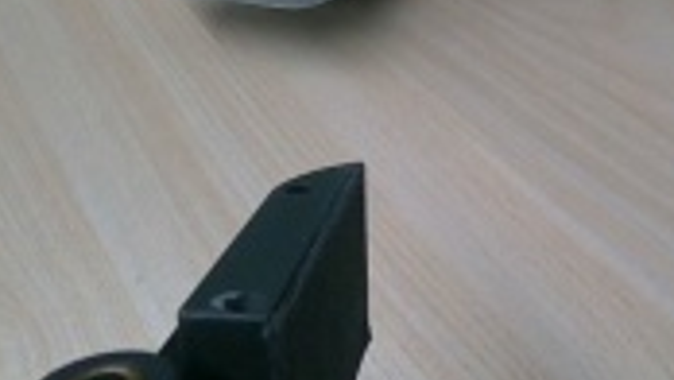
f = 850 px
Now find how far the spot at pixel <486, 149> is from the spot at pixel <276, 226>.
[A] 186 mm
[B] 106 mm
B
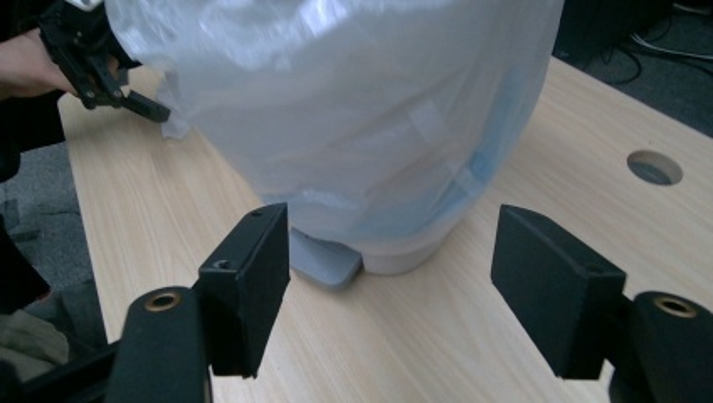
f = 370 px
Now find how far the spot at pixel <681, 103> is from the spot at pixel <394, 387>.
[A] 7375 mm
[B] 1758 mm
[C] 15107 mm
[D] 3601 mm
B
